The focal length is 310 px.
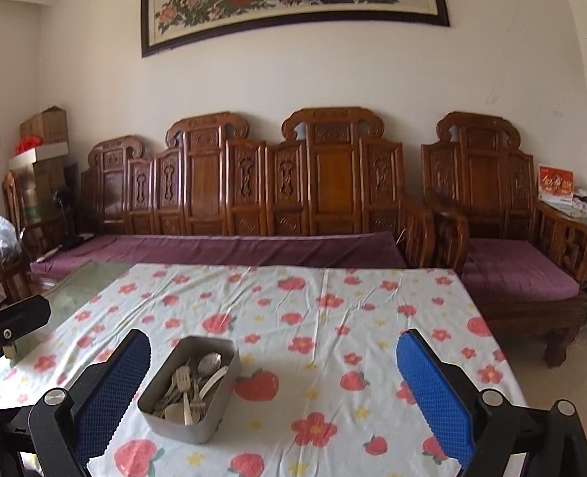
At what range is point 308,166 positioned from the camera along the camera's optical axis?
1.51 metres

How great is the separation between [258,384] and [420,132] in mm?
1420

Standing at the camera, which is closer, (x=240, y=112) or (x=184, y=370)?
(x=184, y=370)

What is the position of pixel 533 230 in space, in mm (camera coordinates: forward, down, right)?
(1259, -56, 1287)

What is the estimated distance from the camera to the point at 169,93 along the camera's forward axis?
5.145ft

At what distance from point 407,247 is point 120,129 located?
6.072 feet

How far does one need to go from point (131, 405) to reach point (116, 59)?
2.07 meters

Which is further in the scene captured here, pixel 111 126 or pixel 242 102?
pixel 111 126

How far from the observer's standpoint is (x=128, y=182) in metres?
1.72

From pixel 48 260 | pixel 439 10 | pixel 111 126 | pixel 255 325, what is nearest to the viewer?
pixel 255 325

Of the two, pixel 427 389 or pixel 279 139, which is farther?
pixel 279 139

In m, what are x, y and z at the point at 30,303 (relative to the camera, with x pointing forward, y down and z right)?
(0.119, 0.035, -0.144)

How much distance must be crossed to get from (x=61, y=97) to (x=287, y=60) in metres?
1.79

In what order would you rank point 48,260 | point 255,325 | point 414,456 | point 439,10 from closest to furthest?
point 414,456 → point 255,325 → point 439,10 → point 48,260

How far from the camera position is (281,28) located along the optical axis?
135.4cm

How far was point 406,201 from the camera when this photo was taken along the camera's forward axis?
4.222 ft

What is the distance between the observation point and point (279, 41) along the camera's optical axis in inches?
54.39

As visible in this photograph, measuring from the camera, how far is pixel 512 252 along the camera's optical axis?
3.753ft

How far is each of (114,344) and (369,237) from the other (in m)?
1.18

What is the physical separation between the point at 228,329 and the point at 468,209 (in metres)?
1.31

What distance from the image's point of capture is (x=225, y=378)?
0.45 meters

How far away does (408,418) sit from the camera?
397 millimetres

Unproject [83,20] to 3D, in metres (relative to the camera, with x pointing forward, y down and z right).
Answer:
(1.438, -1.691, -1.538)
